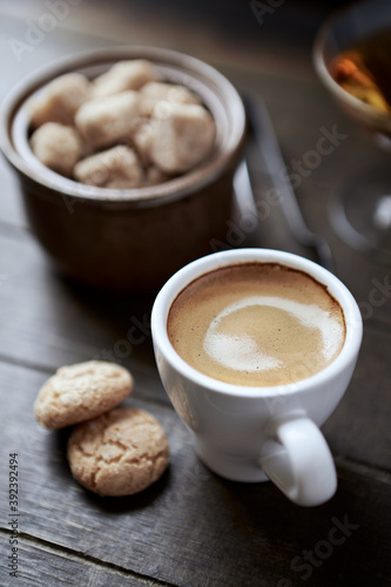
The amaretti cookie at x=119, y=452: how wide in cm? 3.3
Give the depth of the cup handle at x=300, y=460 relative to the camera. Measure in cm. 28.7
What is the longest measurement of the espresso coffee at x=256, y=325 in cm? 5.6
The white espresso cup at x=260, y=411 — how wide is it in reality in cm? 5.4
